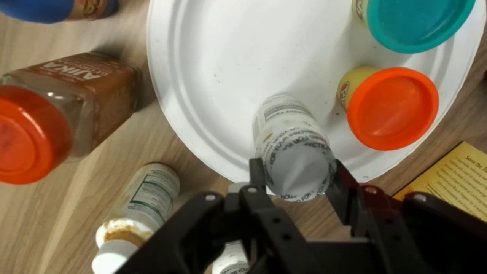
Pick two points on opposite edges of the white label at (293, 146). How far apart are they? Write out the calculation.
True size ≈ 3.6 cm
Opposite edges: (262, 160), (323, 134)
Size in the image = √((323 - 262)² + (160 - 134)²) = 66 px
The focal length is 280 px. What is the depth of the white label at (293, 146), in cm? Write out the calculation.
Distance = focal length × true size / size in the image = 280 × 3.6 / 66 = 15.3 cm
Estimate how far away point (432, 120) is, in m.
0.17
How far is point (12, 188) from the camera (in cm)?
26.2
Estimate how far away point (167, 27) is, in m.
0.18
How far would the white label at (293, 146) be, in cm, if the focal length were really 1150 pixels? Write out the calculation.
Distance = focal length × true size / size in the image = 1150 × 3.6 / 66 = 62.7 cm
